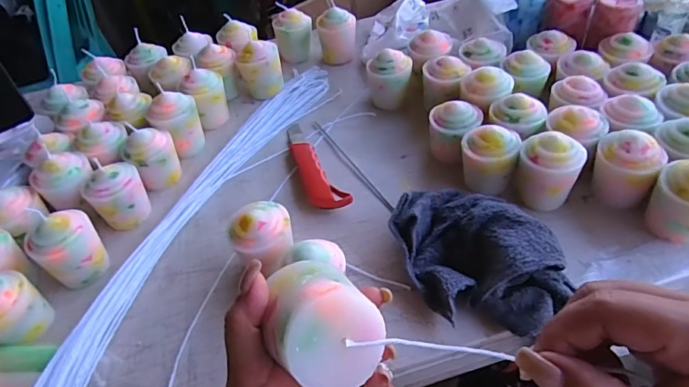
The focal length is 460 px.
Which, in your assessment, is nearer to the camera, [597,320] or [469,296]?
[597,320]

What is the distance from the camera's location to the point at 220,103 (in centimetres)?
60.3

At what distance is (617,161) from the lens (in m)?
0.427

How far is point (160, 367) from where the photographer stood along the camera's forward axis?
0.397m

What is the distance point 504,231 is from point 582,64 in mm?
270

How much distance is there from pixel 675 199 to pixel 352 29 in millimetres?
462

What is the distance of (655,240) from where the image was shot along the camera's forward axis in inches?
17.08

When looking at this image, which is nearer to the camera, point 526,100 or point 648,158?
point 648,158

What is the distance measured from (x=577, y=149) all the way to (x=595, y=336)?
0.295 metres

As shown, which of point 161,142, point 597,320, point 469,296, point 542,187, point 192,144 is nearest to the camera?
point 597,320

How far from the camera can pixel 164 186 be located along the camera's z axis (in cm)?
54.0

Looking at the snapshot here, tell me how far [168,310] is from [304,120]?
29.8cm

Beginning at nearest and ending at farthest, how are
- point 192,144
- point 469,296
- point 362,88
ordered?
point 469,296 < point 192,144 < point 362,88

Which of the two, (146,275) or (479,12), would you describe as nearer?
(146,275)

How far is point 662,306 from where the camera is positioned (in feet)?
0.569

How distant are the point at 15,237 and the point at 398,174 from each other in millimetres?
397

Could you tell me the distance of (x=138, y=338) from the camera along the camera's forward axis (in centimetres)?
41.4

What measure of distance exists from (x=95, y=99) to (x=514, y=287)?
54.8cm

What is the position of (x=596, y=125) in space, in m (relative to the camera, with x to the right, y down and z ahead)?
(0.249, -0.067, 0.457)

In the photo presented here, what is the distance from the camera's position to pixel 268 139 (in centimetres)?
59.4

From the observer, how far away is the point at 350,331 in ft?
0.699

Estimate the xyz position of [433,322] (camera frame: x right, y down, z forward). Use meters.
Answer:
(0.076, 0.110, 0.394)

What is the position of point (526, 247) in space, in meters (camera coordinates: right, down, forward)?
(0.151, 0.045, 0.381)
